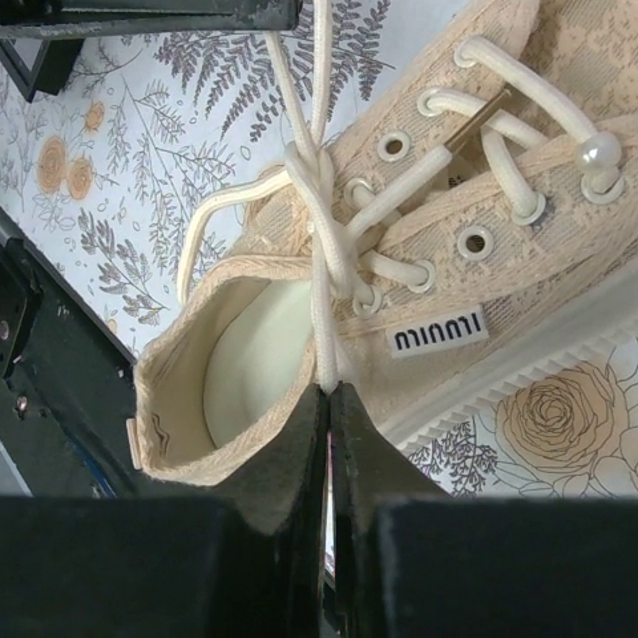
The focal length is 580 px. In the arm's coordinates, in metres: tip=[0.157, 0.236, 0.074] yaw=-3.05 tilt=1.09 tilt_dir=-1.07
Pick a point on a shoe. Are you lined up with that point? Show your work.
Shoe: at (557, 189)
Going straight down, the gripper lands at: (453, 388)
Offset right in the image ≈ 0.055 m
Offset up in the image ≈ 0.048 m
Image right, in the arm's axes = (cos(yaw), sin(yaw)) = (cos(-3.05), sin(-3.05)) = (-0.996, -0.091)
Image up, in the arm's axes = (-sin(yaw), cos(yaw)) = (0.091, -0.996)
Move = offset right · image right + offset up · image up = 0.055 · (-0.996, -0.091) + 0.048 · (0.091, -0.996) = (-0.050, -0.053) m
New position = tip + move = (0.157, 0.236) + (-0.050, -0.053) = (0.107, 0.183) m
Distance to move = √((-0.050)² + (-0.053)²) = 0.073 m
Lined up (within 0.02 m)? 0.073 ≥ 0.02, so no
